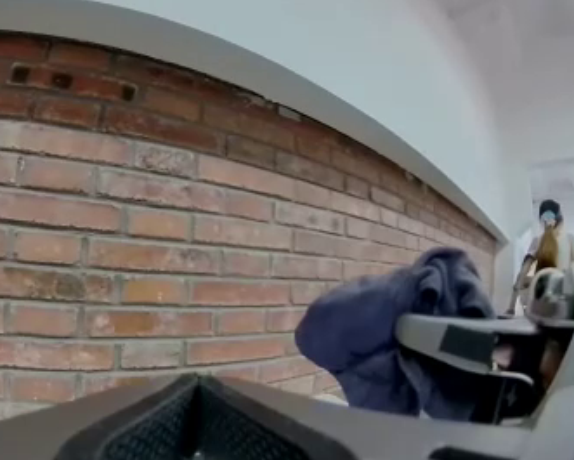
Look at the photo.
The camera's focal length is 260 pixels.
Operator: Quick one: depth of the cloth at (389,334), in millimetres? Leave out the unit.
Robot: 192
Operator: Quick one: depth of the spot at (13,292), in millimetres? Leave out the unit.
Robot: 240
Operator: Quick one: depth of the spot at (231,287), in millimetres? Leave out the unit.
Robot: 495
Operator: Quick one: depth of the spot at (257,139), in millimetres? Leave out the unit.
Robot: 563
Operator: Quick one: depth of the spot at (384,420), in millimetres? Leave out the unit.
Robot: 72
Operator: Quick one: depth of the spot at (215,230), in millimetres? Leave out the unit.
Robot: 481
